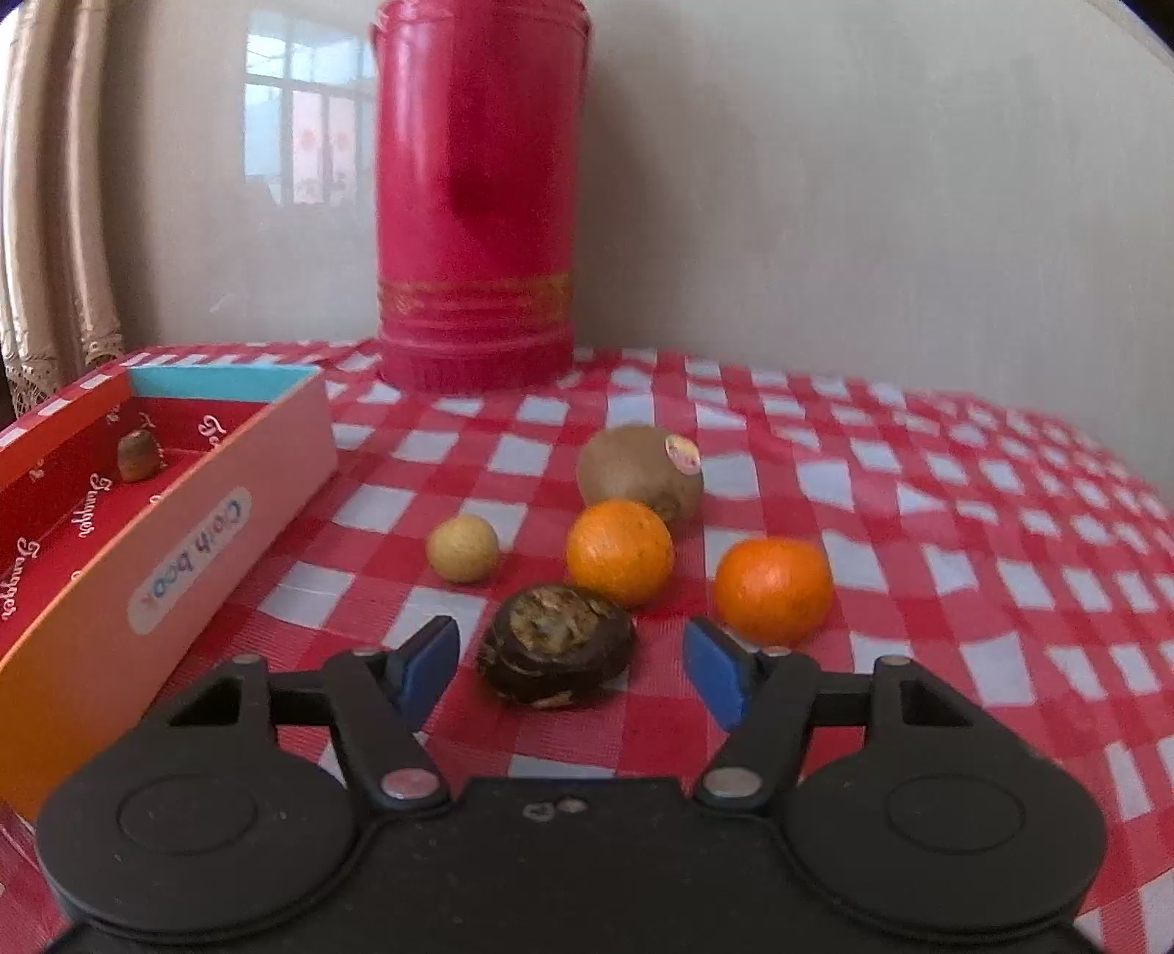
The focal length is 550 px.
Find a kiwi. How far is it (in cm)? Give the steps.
Pixel: (650, 465)
Endpoints: (580, 454), (703, 487)
Size in the image = √((703 - 580)² + (487 - 454)²) = 127 px
Real size ≈ 5.4 cm
Depth = focal length · real size / size in the image = 550 · 5.4 / 127 = 23.4 cm
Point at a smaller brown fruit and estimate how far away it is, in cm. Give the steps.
Pixel: (462, 551)
Endpoints: (428, 563), (496, 538)
Size in the image = √((496 - 428)² + (563 - 538)²) = 72 px
Real size ≈ 2.7 cm
Depth = focal length · real size / size in the image = 550 · 2.7 / 72 = 20.6 cm
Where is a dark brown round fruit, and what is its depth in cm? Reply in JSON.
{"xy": [556, 641], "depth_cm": 14.7}
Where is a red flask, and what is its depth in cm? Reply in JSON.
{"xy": [478, 81], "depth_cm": 23.4}
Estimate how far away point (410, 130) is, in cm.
26.4
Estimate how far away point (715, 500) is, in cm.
25.7
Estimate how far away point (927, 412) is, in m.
0.380
